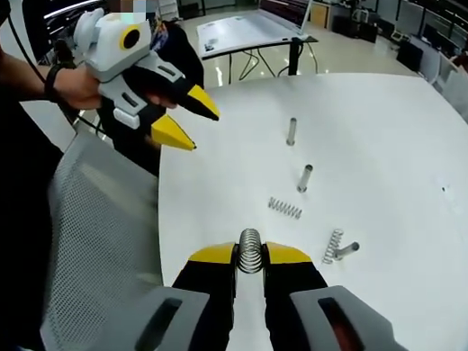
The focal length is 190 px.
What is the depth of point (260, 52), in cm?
257.7
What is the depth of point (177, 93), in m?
0.194
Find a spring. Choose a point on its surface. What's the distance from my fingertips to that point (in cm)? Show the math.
Where the fingertips would meet: pixel (251, 248), depth: about 12.5 cm
Spring: pixel (283, 207), depth: about 28.1 cm
Ahead = object depth - fingertip depth = 28.1 - 12.5 = 15.6 cm
Right of the fingertips: about 5.4 cm
Down from the fingertips: about 0.8 cm
Total distance = sqrt(ahead^2 + right^2 + down^2) = sqrt(15.6^2 + 5.4^2 + 0.8^2) = 16.5 cm
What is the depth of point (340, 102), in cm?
44.0
